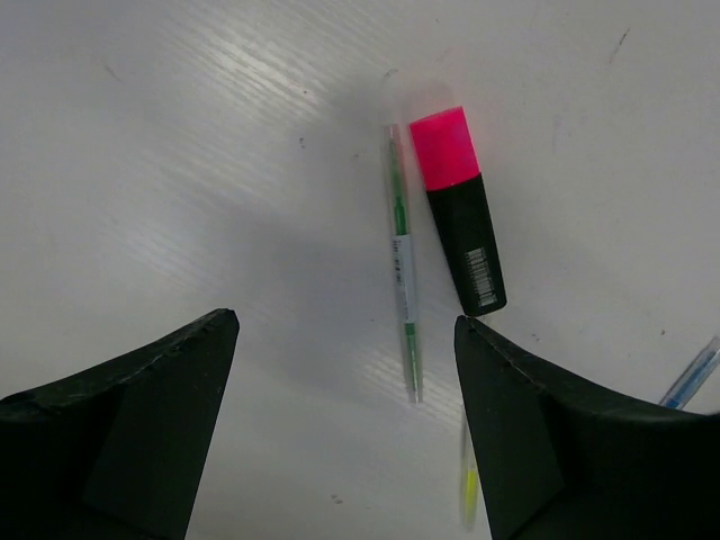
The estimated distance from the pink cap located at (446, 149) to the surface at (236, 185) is 100 mm.
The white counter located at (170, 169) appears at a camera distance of 208 mm.
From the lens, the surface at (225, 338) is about 143 mm away.
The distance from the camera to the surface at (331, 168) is 213 mm.
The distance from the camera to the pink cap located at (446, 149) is 200 mm.
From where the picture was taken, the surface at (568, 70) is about 206 mm away.
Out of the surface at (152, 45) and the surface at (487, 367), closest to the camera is the surface at (487, 367).
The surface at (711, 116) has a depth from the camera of 217 mm.
